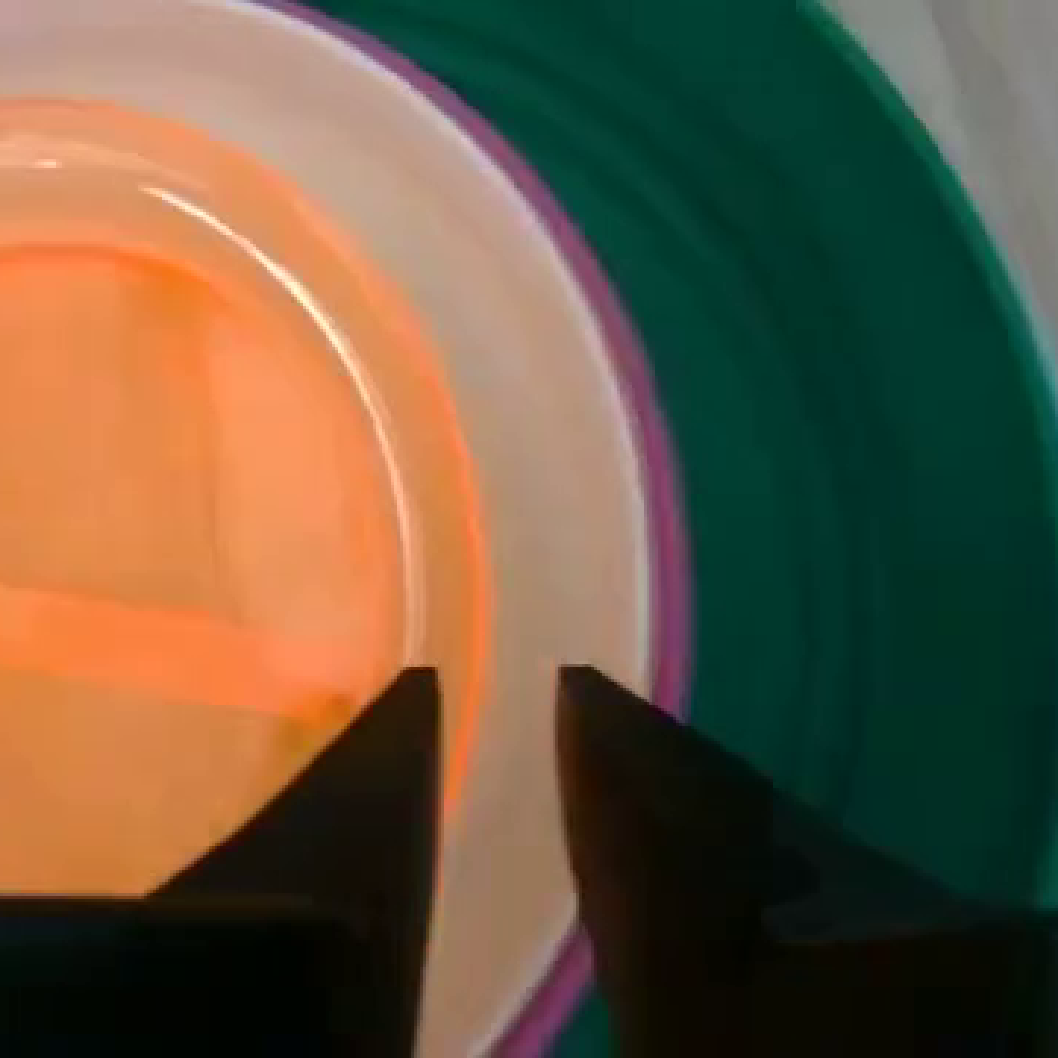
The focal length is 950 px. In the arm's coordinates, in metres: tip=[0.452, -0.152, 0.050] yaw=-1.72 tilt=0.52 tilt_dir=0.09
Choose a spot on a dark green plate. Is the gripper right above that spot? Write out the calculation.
Dark green plate: at (897, 603)
Where the gripper would land: (502, 700)
Offset right in the picture ≈ 0.056 m
Offset up in the picture ≈ 0.013 m
Picture right, in the arm's axes = (cos(yaw), sin(yaw)) = (cos(-1.72), sin(-1.72)) = (-0.149, -0.989)
Picture up, in the arm's axes = (-sin(yaw), cos(yaw)) = (0.989, -0.149)
Move = offset right · picture right + offset up · picture up = 0.056 · (-0.149, -0.989) + 0.013 · (0.989, -0.149) = (0.005, -0.057) m
Goal = tip + move = (0.452, -0.152) + (0.005, -0.057) = (0.457, -0.209) m
Length of the move = √(0.005² + (-0.057)²) = 0.057 m
Lined up (within 0.02 m)? 0.057 ≥ 0.02, so no
